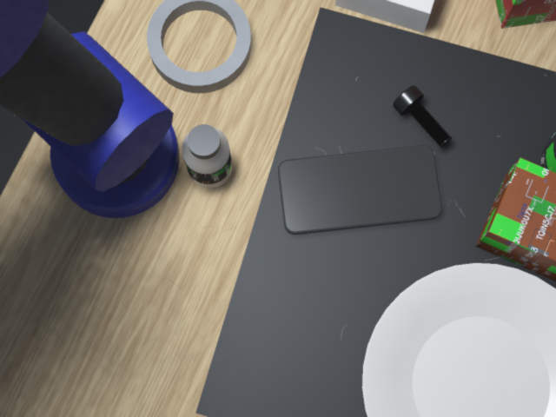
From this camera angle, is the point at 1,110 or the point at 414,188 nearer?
the point at 414,188

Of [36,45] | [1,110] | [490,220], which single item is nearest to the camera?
[36,45]

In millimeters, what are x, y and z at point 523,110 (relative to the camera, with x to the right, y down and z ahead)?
(247, -98, 1131)

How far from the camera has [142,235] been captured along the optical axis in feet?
3.622

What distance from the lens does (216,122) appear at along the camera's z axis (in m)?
1.130

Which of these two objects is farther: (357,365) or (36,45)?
(357,365)

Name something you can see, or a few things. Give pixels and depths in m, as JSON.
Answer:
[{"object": "bolt", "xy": [420, 114], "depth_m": 1.110}]

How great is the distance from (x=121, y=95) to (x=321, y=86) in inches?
10.79

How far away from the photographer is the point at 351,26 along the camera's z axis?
1.152 metres

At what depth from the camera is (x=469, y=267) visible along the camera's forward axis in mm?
1072

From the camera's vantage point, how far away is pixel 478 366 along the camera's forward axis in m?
1.070

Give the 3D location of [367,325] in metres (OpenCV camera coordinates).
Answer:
(0.087, 0.113, 1.083)

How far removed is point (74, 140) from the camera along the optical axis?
91.1 centimetres

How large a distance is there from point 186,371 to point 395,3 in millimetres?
412

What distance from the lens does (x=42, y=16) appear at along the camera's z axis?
0.645 metres

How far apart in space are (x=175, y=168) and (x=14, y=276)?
18.9cm

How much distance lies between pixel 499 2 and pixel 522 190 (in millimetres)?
218

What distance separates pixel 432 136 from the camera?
110.9cm
